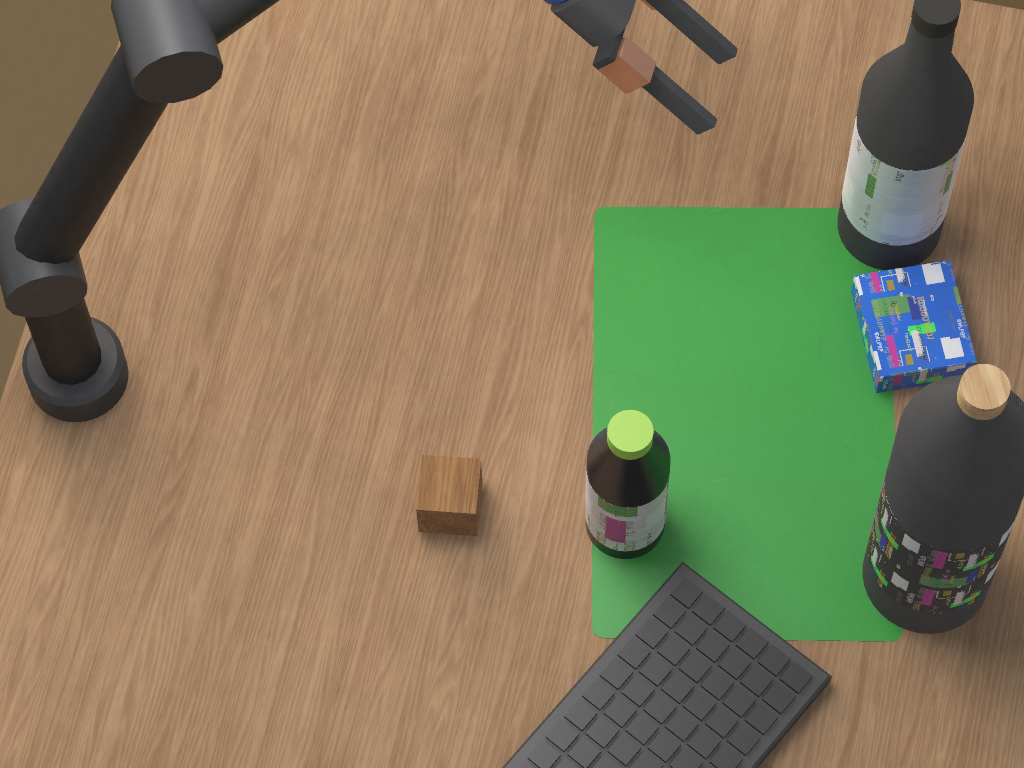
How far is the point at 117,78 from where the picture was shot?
1.773m

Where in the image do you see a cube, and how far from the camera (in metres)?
(449,495), 2.035 metres

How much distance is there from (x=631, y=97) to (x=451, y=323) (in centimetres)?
22.9

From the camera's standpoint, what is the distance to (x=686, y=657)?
2012mm

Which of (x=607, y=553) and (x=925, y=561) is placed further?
(x=607, y=553)

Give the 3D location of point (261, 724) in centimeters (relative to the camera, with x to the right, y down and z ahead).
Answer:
(-17.0, 23.1, 201.2)

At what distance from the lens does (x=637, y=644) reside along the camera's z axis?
2.013 metres

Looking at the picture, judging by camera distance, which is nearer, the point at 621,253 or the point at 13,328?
the point at 621,253

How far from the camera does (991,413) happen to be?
69.61 inches

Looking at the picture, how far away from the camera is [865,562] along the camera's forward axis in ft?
6.661

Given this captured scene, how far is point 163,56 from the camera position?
5.647 feet

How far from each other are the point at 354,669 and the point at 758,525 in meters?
0.299

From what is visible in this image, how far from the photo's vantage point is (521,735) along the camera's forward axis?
6.581ft

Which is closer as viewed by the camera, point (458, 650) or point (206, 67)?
point (206, 67)

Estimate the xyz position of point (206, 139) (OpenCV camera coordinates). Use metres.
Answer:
(-0.227, -0.182, 2.202)

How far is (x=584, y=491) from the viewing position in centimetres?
208.0

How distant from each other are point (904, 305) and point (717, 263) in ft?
0.464

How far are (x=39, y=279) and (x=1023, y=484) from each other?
640 millimetres
